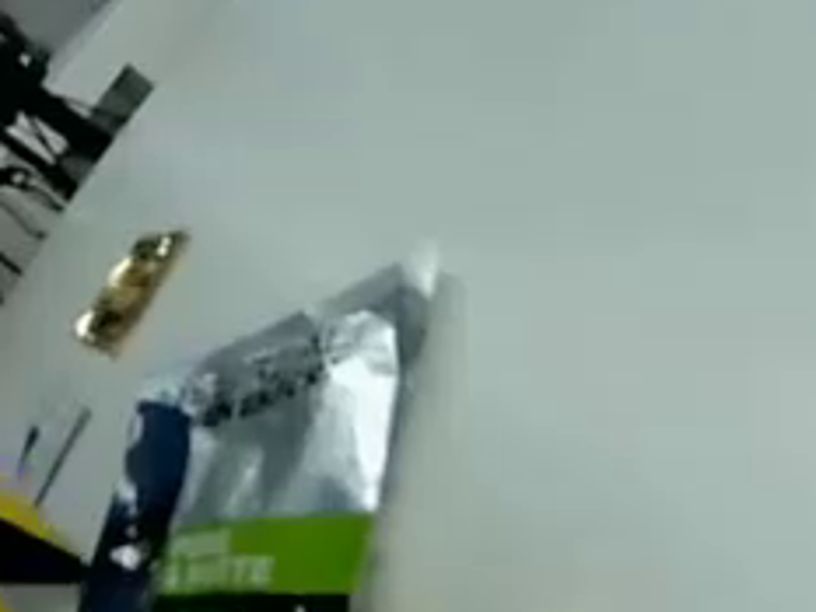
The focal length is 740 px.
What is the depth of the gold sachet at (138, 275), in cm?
34.0
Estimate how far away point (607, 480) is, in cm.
10.8
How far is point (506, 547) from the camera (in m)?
0.114
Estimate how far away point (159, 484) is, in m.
0.197
